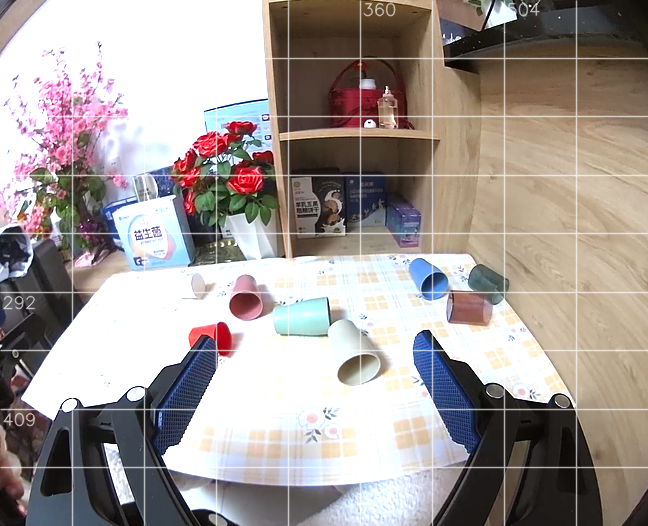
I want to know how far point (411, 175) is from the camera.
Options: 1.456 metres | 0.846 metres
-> 0.846 metres
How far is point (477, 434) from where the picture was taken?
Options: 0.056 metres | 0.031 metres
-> 0.056 metres
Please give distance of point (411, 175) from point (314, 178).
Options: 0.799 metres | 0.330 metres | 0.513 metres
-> 0.330 metres
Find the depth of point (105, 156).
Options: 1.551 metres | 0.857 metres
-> 0.857 metres
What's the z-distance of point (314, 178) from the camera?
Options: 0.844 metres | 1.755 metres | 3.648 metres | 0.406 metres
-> 0.844 metres
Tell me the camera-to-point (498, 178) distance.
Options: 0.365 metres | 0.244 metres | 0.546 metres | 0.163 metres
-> 0.546 metres
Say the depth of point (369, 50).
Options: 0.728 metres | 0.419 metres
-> 0.728 metres
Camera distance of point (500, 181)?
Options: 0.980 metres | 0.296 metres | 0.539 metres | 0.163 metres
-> 0.539 metres
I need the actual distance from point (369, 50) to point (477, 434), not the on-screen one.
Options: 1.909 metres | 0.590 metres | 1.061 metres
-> 1.061 metres
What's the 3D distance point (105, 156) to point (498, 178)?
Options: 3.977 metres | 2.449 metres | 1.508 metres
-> 1.508 metres
